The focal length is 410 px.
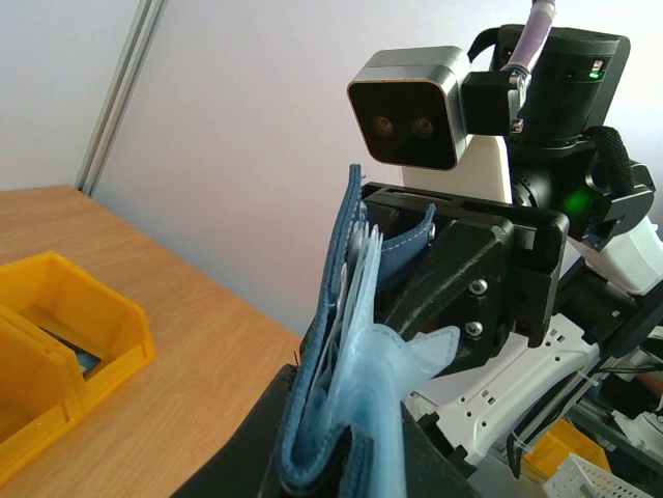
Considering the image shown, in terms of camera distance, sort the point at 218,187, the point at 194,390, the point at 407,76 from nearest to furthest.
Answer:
the point at 407,76 < the point at 194,390 < the point at 218,187

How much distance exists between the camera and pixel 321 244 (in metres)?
0.78

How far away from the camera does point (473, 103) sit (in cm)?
14.3

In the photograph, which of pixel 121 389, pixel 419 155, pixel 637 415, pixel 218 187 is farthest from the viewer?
pixel 637 415

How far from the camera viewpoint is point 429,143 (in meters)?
0.16

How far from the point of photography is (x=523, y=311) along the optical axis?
0.17 meters

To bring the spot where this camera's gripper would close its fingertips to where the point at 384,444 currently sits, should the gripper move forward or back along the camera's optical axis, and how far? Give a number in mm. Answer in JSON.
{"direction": "back", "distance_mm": 35}

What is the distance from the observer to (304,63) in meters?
0.71

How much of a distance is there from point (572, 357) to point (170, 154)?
0.75 metres

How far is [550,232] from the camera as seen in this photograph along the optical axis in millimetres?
158

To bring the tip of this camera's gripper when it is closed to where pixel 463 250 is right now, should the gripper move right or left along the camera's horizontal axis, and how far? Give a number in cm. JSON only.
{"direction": "right", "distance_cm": 4.7}

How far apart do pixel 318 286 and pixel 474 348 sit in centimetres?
63.5

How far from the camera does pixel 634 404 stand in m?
1.27

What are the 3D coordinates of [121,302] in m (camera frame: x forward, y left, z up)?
(0.491, 0.251, -0.069)

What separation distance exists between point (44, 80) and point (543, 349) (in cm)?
82.0

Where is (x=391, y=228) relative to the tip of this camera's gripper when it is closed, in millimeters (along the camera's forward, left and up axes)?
(81, -27, 41)

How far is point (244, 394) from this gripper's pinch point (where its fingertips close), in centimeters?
52.7

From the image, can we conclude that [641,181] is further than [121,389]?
No

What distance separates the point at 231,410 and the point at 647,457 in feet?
4.18

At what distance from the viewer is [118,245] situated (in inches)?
28.57

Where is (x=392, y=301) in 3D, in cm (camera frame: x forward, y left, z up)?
(13.1, -2.1, -1.8)

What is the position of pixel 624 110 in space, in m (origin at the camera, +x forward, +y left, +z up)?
(0.623, -0.459, 0.210)

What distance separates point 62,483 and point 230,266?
1.609 ft

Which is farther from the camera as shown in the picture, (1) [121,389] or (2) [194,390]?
(2) [194,390]

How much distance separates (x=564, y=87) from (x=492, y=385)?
37.9 centimetres

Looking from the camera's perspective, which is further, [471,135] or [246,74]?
[246,74]

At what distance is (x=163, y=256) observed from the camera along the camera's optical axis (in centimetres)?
77.1
